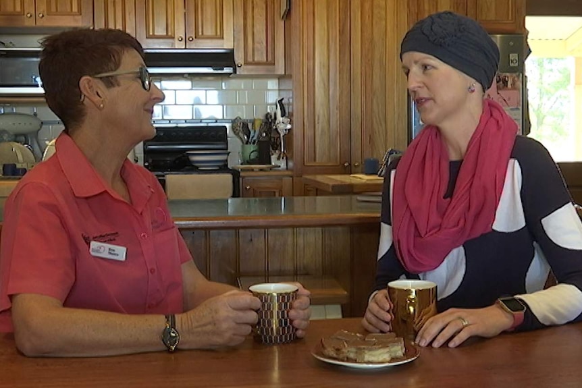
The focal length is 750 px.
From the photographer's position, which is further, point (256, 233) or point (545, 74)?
point (545, 74)

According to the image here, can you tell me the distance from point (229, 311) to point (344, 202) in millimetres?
1637

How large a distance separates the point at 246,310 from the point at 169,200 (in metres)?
1.75

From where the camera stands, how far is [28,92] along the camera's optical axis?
213 inches

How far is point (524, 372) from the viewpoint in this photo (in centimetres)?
114

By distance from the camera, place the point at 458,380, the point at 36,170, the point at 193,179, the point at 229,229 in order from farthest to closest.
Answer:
the point at 193,179
the point at 229,229
the point at 36,170
the point at 458,380

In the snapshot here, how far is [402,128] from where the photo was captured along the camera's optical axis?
17.2ft

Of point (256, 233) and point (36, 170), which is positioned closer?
point (36, 170)

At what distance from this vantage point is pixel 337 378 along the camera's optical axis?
1.13m

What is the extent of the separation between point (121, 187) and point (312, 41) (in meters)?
3.67

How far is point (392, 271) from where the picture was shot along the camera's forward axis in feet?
5.70

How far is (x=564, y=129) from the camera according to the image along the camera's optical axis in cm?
591

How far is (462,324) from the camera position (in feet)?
4.32

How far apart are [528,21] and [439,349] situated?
5002 millimetres

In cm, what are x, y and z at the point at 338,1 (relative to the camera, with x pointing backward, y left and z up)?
(-512, -33, 132)

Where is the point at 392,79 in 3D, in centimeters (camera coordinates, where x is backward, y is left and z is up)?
(-520, -71, 80)

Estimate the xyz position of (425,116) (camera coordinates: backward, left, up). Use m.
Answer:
(-1.67, -0.30, 0.17)

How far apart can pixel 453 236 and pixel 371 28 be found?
12.3ft

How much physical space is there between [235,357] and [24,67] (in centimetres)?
466

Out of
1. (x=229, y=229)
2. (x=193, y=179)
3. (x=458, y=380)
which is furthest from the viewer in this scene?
(x=193, y=179)

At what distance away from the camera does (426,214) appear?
167 cm

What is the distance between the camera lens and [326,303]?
2.42 meters
